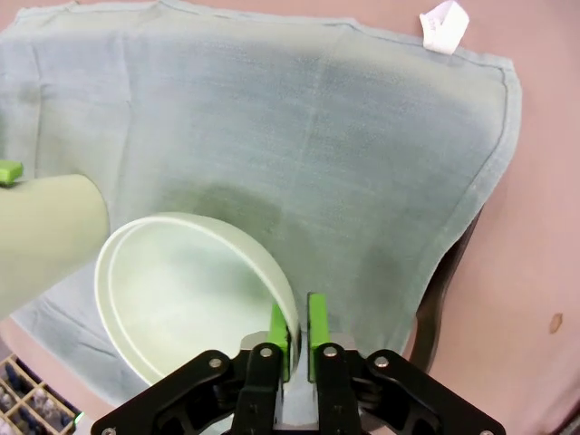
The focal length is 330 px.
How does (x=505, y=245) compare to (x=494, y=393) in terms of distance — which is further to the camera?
(x=494, y=393)

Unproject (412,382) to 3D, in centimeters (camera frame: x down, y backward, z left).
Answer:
(4.9, -8.9, -3.8)

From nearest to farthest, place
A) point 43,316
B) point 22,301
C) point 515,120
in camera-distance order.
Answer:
point 515,120, point 22,301, point 43,316

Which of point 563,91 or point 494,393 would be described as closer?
point 563,91

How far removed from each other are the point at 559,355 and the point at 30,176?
43.9cm

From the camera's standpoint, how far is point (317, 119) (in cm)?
15.4

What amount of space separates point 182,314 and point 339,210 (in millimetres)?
104

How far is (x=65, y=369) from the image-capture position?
308 mm

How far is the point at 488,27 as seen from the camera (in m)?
0.125

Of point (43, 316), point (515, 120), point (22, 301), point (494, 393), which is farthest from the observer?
point (43, 316)

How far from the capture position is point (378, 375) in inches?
3.72

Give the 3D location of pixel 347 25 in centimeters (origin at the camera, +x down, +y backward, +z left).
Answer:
(-10.0, -14.5, -2.8)

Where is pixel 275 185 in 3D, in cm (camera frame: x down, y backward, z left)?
(-2.0, -17.2, 0.9)

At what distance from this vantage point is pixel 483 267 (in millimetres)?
161

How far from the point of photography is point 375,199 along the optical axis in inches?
6.38

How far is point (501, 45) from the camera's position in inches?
4.98

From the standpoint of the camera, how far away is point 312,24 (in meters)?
0.148

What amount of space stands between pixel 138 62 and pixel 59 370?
378mm

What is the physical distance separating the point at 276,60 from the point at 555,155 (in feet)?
0.510

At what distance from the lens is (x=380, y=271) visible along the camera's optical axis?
172 mm

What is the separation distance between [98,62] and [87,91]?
2.5cm

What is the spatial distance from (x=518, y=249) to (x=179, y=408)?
17.9cm

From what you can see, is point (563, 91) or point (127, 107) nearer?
point (563, 91)
